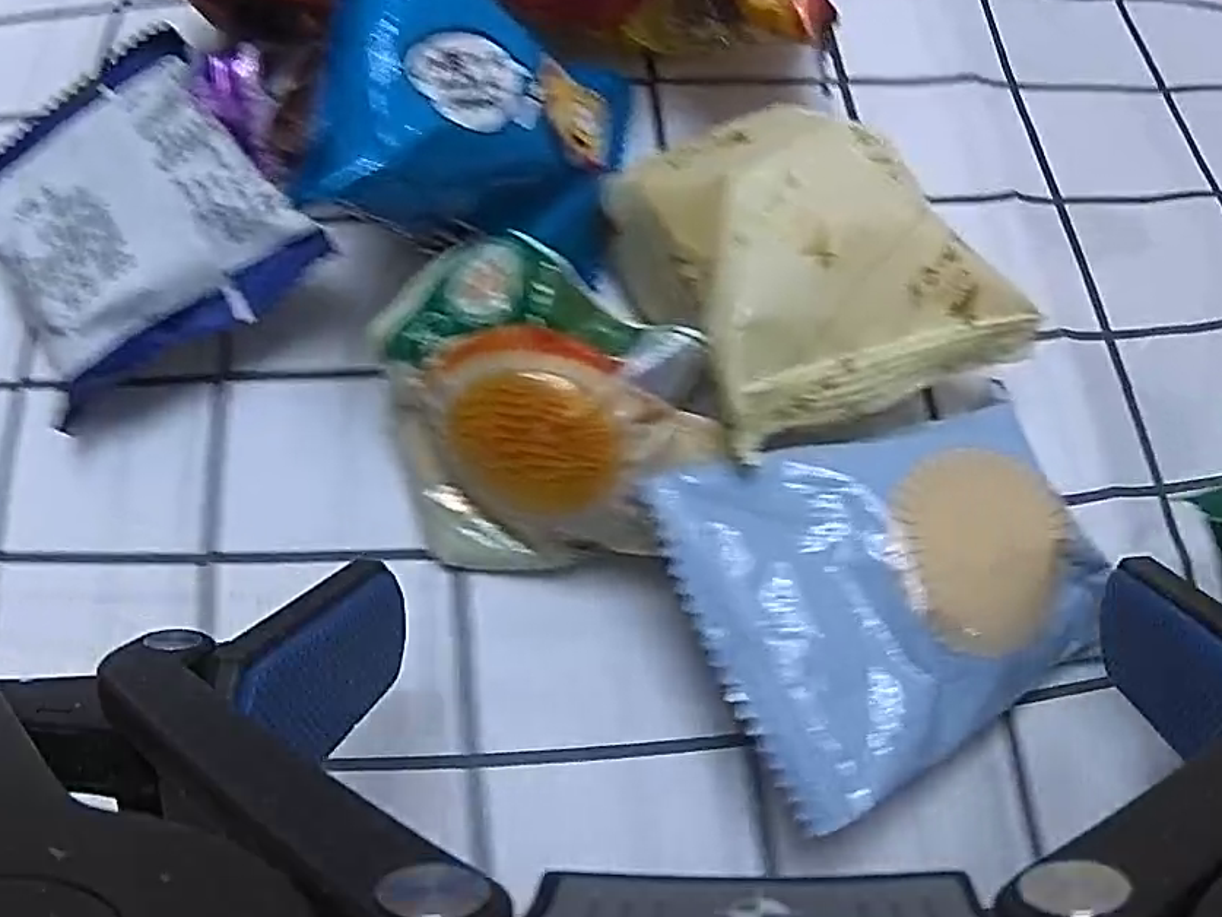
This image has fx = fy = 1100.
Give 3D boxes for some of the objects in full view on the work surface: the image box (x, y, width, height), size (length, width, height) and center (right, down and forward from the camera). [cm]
1. light blue snack packet: [645, 403, 463, 432], [6.5, 5.9, 3.5], [4.5, 2.4, 18.2] cm
2. clear green candy packet: [369, 232, 338, 340], [5.0, 4.8, 4.0], [-1.9, -0.8, 19.2] cm

